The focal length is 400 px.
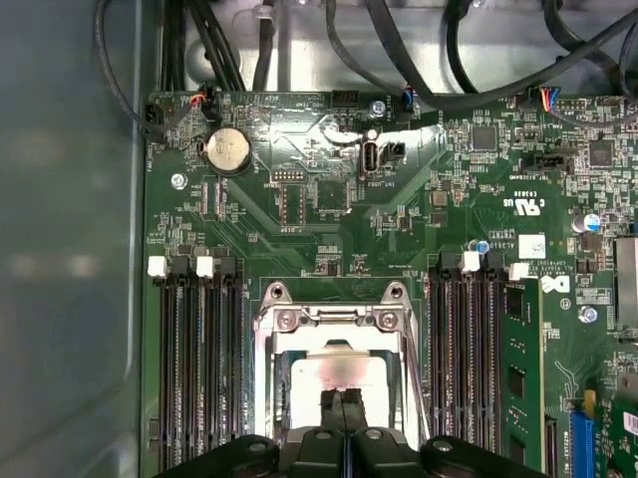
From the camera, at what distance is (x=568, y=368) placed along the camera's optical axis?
0.187m

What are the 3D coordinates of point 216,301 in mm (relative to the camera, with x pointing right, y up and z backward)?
(-46, -27, -182)

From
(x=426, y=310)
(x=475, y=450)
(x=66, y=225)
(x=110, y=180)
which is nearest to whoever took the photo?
(x=475, y=450)

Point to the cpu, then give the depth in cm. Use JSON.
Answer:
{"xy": [334, 373], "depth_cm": 17.5}

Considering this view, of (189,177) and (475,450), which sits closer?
(475,450)

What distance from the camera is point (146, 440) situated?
17.9 centimetres

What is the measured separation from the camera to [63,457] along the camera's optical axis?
0.421ft

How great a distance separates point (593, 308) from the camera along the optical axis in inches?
7.42

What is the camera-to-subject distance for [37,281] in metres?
0.116

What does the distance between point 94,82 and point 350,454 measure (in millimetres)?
156

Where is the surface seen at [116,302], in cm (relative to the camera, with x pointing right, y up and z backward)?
(-8.4, -2.5, -16.4)

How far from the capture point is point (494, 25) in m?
0.208

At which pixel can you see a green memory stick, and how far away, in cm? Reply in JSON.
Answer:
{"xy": [520, 378], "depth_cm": 16.5}

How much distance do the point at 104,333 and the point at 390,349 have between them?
120mm

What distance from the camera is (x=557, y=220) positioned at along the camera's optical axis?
0.190 metres

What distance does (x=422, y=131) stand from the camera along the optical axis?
0.626 ft

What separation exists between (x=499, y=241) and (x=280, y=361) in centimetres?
11.8

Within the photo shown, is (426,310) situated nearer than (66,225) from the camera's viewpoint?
No

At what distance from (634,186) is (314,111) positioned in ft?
0.528

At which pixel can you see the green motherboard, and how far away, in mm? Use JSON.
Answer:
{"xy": [329, 199], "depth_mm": 188}
